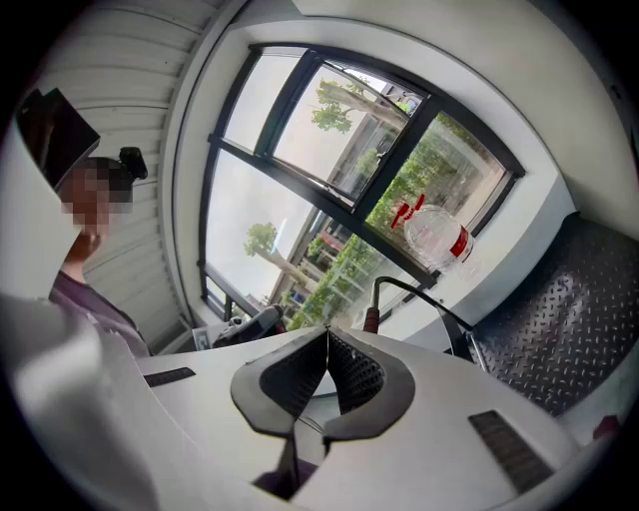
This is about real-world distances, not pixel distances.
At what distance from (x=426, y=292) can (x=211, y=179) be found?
2.070m

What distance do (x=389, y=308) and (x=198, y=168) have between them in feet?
6.976

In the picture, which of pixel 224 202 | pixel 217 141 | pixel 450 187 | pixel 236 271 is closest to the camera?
pixel 450 187

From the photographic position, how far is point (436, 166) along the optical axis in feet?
2.329

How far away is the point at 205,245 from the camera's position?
160.9 cm

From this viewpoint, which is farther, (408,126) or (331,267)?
(331,267)

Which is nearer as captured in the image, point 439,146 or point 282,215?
point 439,146

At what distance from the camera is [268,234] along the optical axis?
132.7 cm

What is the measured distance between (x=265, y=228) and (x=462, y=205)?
60.35 inches

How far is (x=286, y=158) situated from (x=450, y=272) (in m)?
1.298

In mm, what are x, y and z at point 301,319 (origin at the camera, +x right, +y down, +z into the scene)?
(-294, 777, 1713)

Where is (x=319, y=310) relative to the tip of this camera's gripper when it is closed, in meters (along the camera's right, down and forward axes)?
(-0.054, 0.558, 1.485)

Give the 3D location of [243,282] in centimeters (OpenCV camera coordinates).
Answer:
(-103.1, 34.8, 173.4)

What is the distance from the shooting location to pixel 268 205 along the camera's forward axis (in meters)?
1.200

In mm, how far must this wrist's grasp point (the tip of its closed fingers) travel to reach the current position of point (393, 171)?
896

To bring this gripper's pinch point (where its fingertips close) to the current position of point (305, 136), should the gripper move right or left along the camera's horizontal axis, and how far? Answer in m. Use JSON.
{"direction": "left", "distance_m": 0.130}

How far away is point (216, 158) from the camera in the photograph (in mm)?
1098

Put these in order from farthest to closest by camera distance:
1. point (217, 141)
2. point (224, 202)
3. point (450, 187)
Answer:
1. point (224, 202)
2. point (217, 141)
3. point (450, 187)

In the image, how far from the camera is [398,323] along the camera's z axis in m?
0.902

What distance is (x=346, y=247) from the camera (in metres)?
1.195

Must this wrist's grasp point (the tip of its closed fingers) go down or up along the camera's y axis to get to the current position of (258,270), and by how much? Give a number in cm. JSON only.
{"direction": "down", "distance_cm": 12.0}

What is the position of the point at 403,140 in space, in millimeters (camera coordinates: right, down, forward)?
(419, -617, 639)

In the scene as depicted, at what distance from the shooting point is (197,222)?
1.409 meters

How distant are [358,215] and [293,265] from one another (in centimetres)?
80.9

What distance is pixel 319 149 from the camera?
2.816 feet

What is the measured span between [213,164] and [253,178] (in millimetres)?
508

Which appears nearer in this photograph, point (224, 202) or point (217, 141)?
point (217, 141)
